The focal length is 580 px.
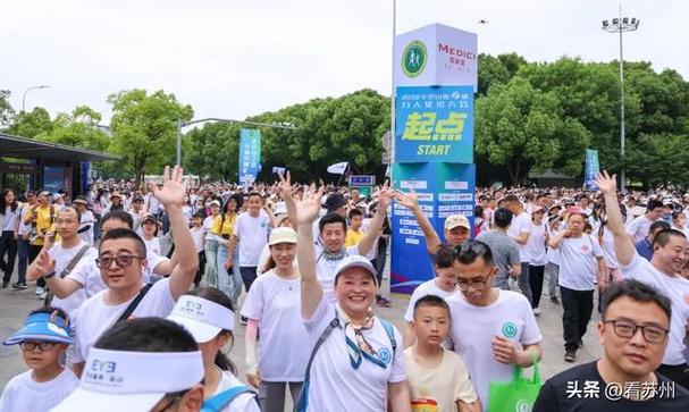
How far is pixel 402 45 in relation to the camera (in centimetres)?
1093

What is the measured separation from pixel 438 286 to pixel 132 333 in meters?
2.64

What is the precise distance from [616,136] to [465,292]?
144 ft

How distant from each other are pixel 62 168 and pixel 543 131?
27.2 m

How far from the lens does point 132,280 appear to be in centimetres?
304

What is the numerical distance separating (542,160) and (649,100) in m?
14.3

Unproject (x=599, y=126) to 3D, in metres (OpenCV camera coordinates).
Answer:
(17.83, -5.55, 40.56)

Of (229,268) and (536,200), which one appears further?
(536,200)

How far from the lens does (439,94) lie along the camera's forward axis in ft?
33.8

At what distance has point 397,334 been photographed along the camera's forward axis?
2.94m

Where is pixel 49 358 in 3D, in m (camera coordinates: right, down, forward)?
(-1.51, 0.78, 2.96)

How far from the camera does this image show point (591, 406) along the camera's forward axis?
6.67 ft

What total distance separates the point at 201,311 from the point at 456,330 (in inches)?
56.8

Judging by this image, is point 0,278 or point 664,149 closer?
point 0,278

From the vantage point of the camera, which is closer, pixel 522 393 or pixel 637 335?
pixel 637 335

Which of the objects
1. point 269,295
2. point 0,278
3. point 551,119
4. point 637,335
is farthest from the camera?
point 551,119

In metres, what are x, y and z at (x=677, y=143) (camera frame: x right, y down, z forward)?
(22.44, -4.21, 39.19)

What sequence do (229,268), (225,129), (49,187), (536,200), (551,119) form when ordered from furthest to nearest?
(225,129)
(551,119)
(49,187)
(536,200)
(229,268)

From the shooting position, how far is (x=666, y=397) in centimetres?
205

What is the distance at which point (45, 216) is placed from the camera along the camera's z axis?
1005 centimetres

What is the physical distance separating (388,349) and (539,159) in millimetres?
36609

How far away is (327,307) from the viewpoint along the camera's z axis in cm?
292

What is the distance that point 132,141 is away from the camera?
127 feet
